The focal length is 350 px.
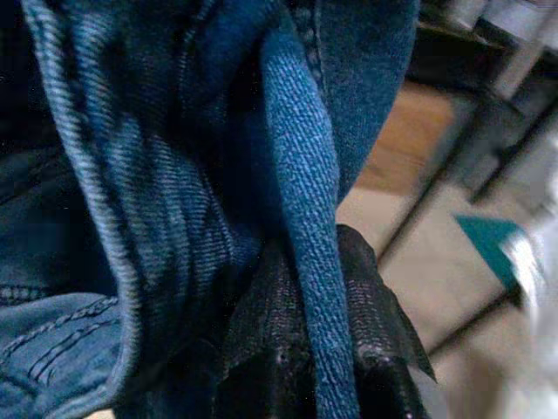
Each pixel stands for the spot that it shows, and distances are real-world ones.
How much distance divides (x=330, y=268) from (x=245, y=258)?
1.17 inches

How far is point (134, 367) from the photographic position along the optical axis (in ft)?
0.23

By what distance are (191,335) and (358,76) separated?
0.08 meters

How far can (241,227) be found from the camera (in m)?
0.09

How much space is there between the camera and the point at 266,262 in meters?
0.07

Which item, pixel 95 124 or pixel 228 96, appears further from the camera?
pixel 228 96

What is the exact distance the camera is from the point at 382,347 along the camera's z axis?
56 millimetres

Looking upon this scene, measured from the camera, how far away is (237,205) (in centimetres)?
8.9

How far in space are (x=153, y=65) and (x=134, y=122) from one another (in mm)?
11

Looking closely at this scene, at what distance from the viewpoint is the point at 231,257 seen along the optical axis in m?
0.08

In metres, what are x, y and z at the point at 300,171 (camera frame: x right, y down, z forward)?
(0.004, -0.006, 0.064)

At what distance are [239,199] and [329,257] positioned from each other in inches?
1.38

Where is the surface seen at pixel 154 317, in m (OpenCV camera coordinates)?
(-0.023, 0.021, 0.066)

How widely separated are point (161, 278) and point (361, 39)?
0.07 meters

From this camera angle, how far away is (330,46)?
0.08 meters

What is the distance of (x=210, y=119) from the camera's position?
78mm

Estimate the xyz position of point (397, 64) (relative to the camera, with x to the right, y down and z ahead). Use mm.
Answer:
(32, -38, 96)

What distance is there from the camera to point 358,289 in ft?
0.21

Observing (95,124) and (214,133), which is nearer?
(95,124)
